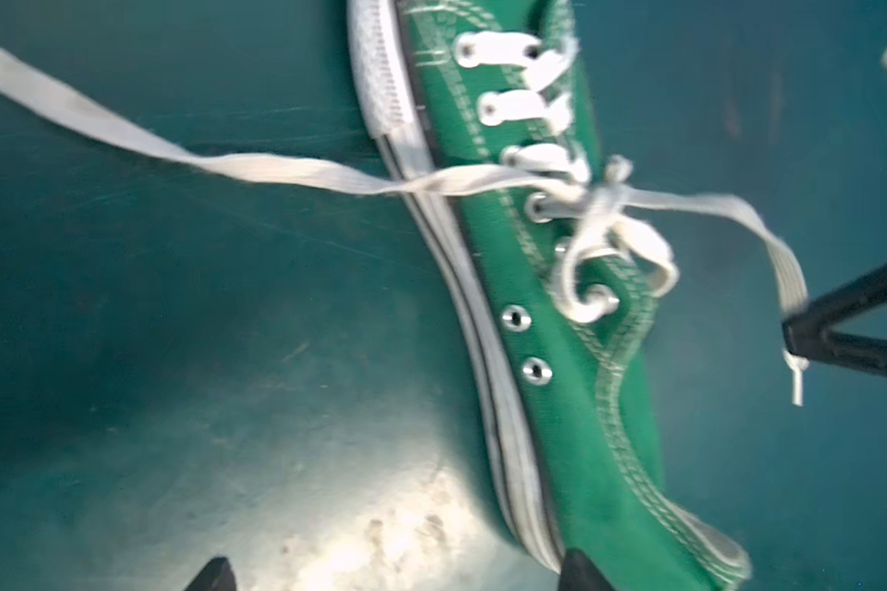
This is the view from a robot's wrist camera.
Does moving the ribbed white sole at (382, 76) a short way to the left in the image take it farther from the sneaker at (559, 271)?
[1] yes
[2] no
[1] yes

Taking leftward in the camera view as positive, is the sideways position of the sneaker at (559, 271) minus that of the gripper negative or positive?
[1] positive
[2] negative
[2] negative

